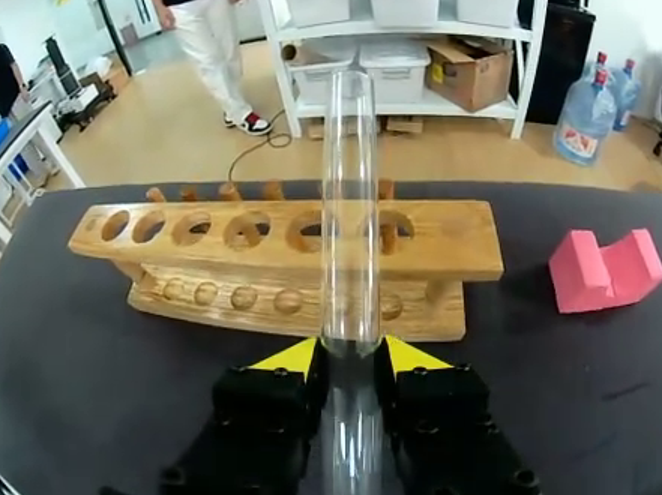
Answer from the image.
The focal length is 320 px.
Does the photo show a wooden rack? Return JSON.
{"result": true}
